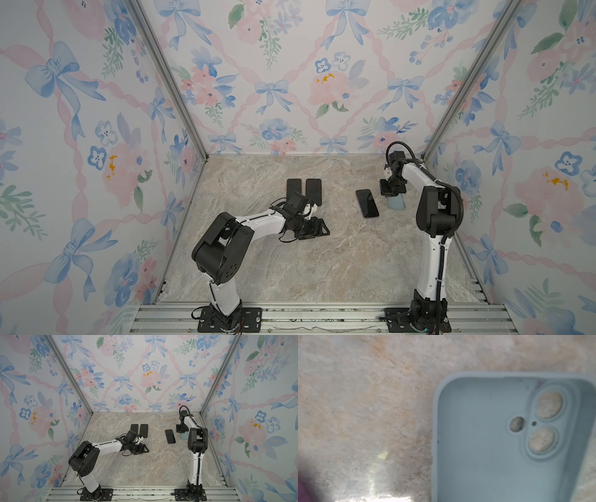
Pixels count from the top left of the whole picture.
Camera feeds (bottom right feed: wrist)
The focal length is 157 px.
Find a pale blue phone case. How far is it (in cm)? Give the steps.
Pixel: (489, 457)
Endpoints: (432, 460), (575, 485)
Apparent span = sqrt((575 - 432)^2 + (485 - 460)^2) = 145 px
True span: about 8.7 cm
Depth = focal length * true span / apparent span = 157 * 8.7 / 145 = 9.4 cm
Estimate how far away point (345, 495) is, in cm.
9.4
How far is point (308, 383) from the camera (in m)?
0.08
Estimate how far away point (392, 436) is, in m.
0.09
